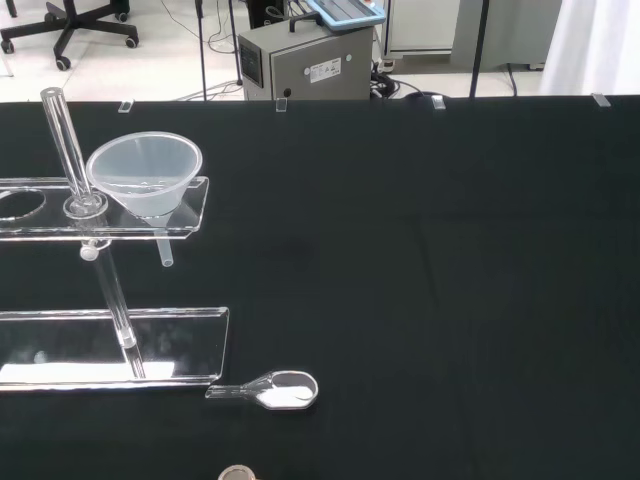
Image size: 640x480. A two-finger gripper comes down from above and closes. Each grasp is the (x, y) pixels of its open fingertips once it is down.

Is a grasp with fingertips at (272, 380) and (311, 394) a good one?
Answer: No

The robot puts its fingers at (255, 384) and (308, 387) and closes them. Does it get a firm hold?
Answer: No

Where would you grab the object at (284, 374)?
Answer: [[270, 361], [301, 415]]

